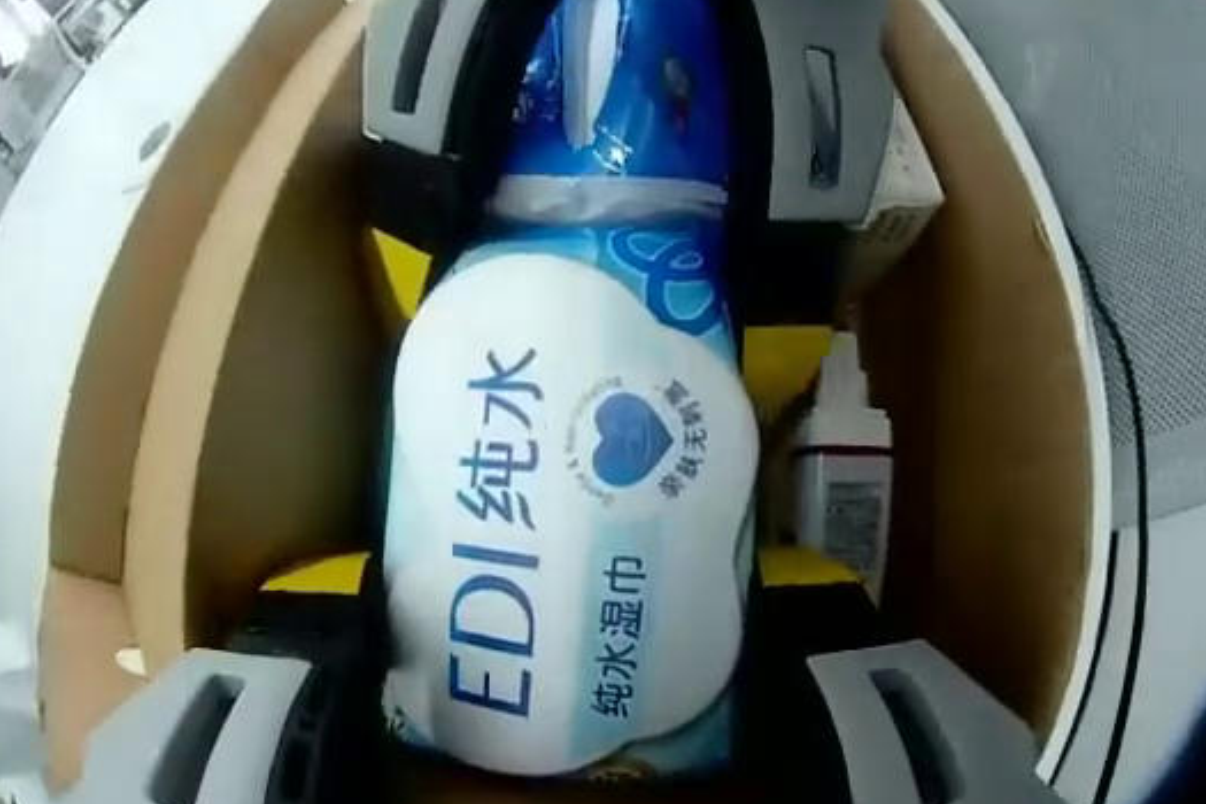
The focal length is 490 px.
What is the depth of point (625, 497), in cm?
8.4
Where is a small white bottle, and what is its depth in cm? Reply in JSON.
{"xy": [844, 437], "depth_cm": 10.8}
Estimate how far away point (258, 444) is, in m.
0.079
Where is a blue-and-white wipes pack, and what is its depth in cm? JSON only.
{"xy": [575, 469], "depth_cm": 8.7}
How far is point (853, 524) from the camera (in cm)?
9.9
